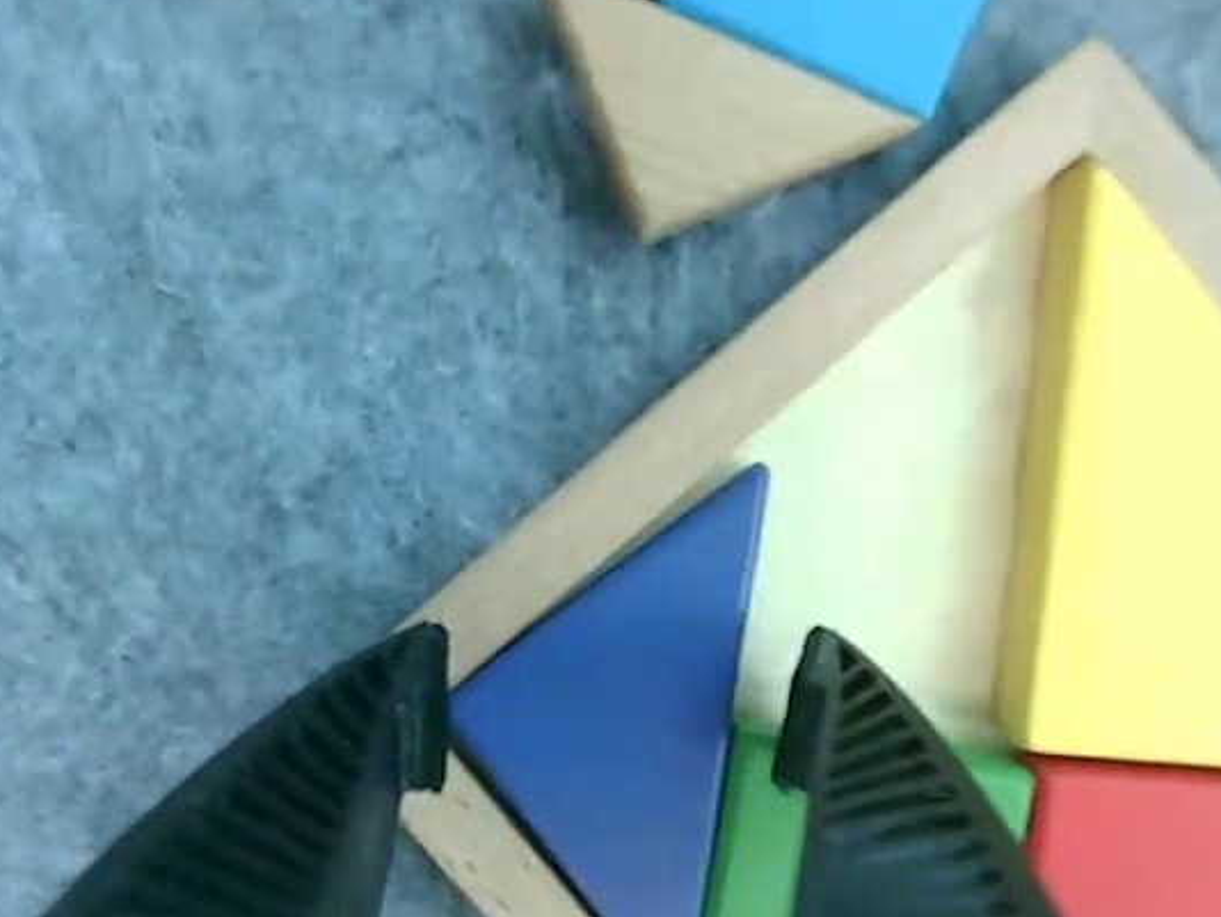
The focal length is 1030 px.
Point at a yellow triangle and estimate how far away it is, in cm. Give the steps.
Position in the image: (1135, 485)
Opposite edges: (1114, 179), (1114, 758)
Span in pixels = 758 - 179 = 579 px
Real span ≈ 6.6 cm
Depth = focal length × real span / span in pixels = 1030 × 6.6 / 579 = 11.7 cm
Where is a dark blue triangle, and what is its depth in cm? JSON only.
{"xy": [645, 668], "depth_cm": 12.1}
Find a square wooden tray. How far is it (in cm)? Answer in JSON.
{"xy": [773, 371], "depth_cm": 12.0}
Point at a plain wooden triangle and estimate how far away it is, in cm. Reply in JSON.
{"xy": [703, 108], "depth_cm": 11.7}
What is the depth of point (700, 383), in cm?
12.0
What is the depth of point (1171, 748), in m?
0.12
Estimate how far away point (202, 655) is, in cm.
13.1
